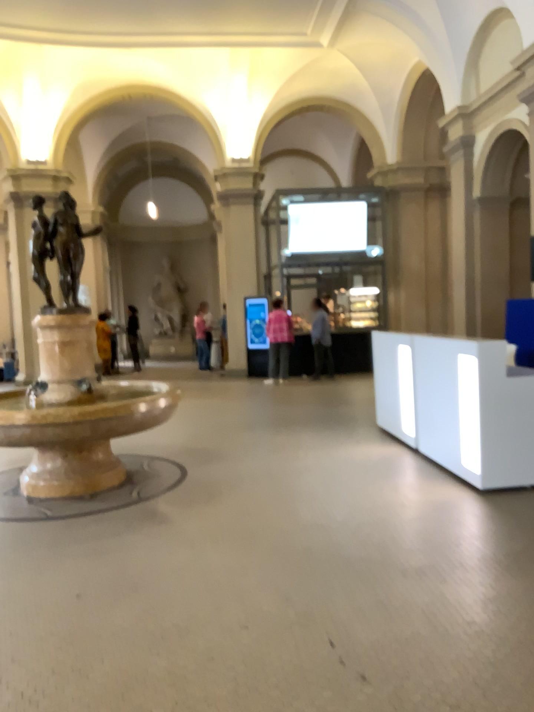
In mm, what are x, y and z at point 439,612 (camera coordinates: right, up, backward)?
(807, -1215, -2826)

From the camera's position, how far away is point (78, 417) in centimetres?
471

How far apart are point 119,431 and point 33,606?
1752 millimetres

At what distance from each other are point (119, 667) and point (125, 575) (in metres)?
0.89

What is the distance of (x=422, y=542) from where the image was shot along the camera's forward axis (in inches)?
144

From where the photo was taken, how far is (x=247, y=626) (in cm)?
277

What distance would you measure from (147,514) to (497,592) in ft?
8.02

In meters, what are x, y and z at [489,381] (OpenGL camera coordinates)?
(1.64, -0.20, -4.45)

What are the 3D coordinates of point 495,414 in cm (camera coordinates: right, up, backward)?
(169, -45, -447)

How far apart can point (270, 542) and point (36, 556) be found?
144 cm

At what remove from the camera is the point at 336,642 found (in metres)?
2.60

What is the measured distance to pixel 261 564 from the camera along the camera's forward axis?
3.44 metres

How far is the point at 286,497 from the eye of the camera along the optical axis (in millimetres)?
4637

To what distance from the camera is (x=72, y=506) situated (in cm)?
453

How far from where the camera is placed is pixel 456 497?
448cm

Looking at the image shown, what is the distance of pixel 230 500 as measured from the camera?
4625 millimetres
